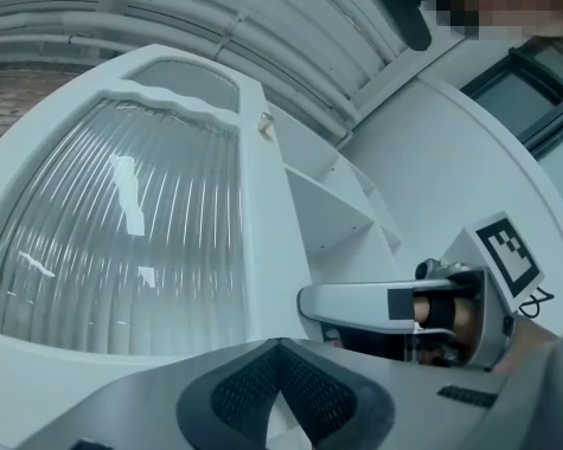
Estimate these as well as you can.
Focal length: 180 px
Find the distance between the surface at (x=311, y=368) and the camera. Measure in millimeters.
=> ~65mm
So how far is the surface at (x=311, y=368) from the surface at (x=405, y=262)? Measure in millimeters.
=> ~751mm
Camera-to-surface at (x=405, y=262) range? Measure in millimeters.
=> ~631mm
depth check: the surface at (x=299, y=365) beyond the surface at (x=324, y=291)? Reply YES or NO.
=> NO
Say whether the surface at (x=381, y=200) sits closer to the lens than the surface at (x=315, y=186) does. Reply YES or NO.
=> NO
I need to know if the surface at (x=430, y=188) is closer than 500mm to the camera. Reply YES or NO.
=> NO
